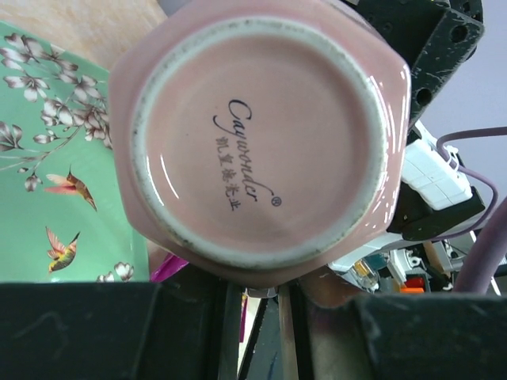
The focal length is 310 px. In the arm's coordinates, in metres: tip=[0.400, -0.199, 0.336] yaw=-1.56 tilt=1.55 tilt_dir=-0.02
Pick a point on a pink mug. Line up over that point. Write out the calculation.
Pink mug: pixel (227, 177)
Going straight down, the gripper lands at: (23, 330)
Gap right in the picture ~ -0.060 m (measured parallel to the ground, though from here the point appears right of the landing spot)
Gap up in the picture ~ -0.027 m (measured parallel to the ground, though from here the point appears above the landing spot)
Picture right, in the arm's axes = (cos(yaw), sin(yaw)) = (cos(-1.56), sin(-1.56)) = (0.011, -1.000)
Picture up, in the arm's axes = (-sin(yaw), cos(yaw)) = (1.000, 0.011)
Move = gap right * picture right + gap up * picture up = -0.060 * (0.011, -1.000) + (-0.027) * (1.000, 0.011) = (-0.028, 0.060) m
Target = tip + move = (0.400, -0.199) + (-0.028, 0.060) = (0.372, -0.139) m
Distance to move = sqrt((-0.028)**2 + 0.060**2) = 0.066 m
Lined up before the move (within 0.02 m)? 0.066 >= 0.02, so no
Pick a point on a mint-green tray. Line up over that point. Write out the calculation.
Mint-green tray: pixel (53, 91)
Going straight down, the gripper lands at: (23, 330)
Gap right in the picture ~ -0.094 m (measured parallel to the ground, though from here the point appears right of the landing spot)
Gap up in the picture ~ 0.292 m
Picture right, in the arm's axes = (cos(yaw), sin(yaw)) = (cos(-1.56), sin(-1.56)) = (0.011, -1.000)
Picture up, in the arm's axes = (-sin(yaw), cos(yaw)) = (1.000, 0.011)
Move = gap right * picture right + gap up * picture up = -0.094 * (0.011, -1.000) + 0.292 * (1.000, 0.011) = (0.291, 0.097) m
Target = tip + move = (0.400, -0.199) + (0.291, 0.097) = (0.691, -0.102) m
Distance to move = sqrt(0.291**2 + 0.097**2) = 0.307 m
Lined up before the move (within 0.02 m)? 0.307 >= 0.02, so no
